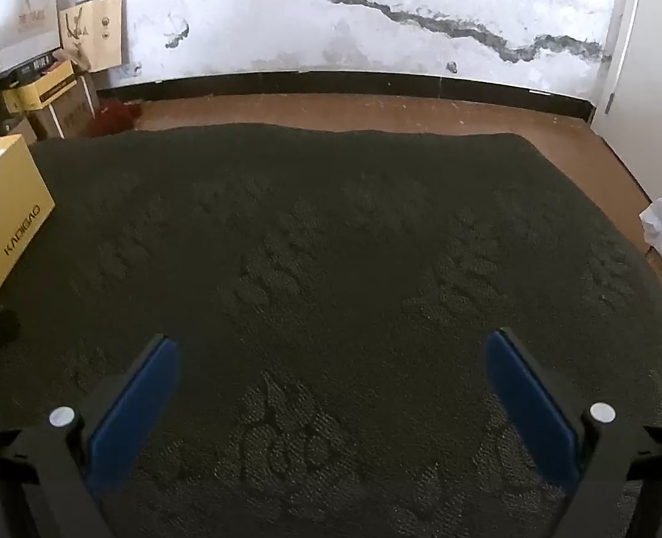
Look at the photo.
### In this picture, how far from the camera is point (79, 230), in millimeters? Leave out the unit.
343

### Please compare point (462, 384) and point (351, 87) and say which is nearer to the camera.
point (462, 384)

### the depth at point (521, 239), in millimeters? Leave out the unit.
330

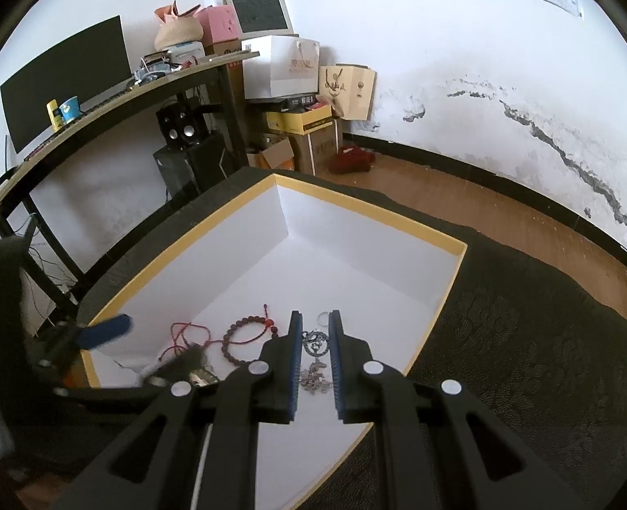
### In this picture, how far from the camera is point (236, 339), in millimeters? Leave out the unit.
268

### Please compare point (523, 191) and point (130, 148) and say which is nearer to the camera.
point (130, 148)

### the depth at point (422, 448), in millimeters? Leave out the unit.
43

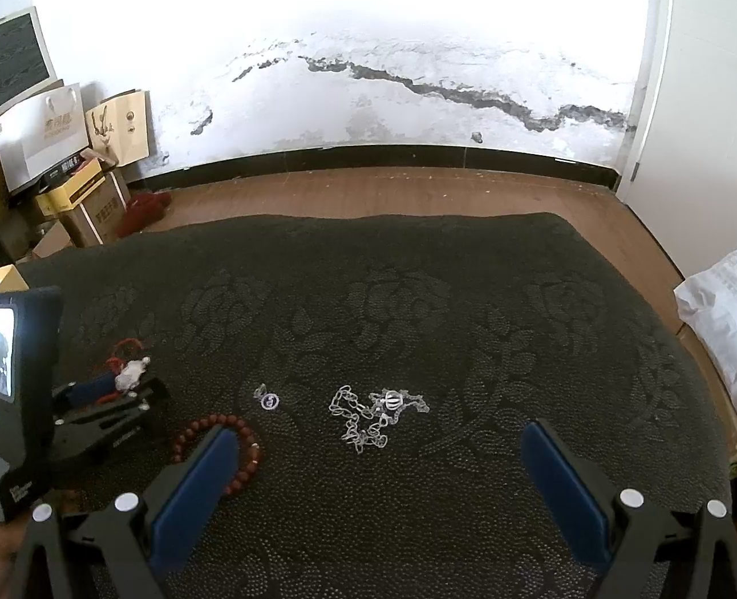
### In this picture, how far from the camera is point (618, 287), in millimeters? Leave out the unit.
304

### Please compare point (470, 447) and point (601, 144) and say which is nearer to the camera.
point (470, 447)

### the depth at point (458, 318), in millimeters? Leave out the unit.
283

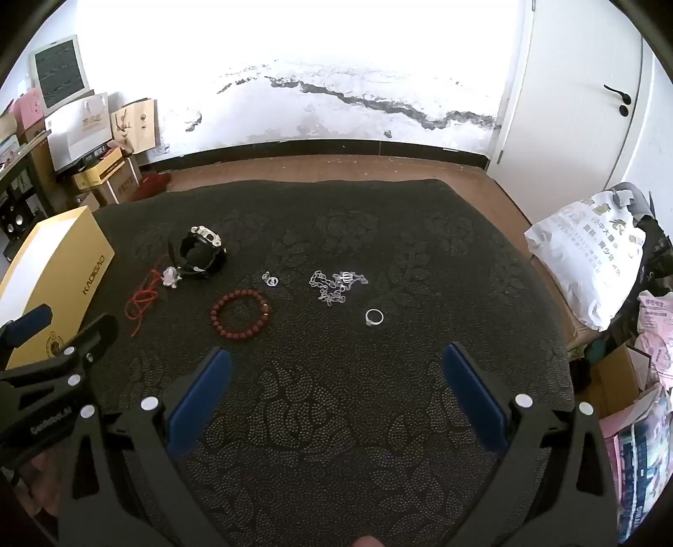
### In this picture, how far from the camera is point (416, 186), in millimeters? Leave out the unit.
456

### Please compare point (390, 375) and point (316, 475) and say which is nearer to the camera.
point (316, 475)

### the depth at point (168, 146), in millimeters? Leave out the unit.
1272

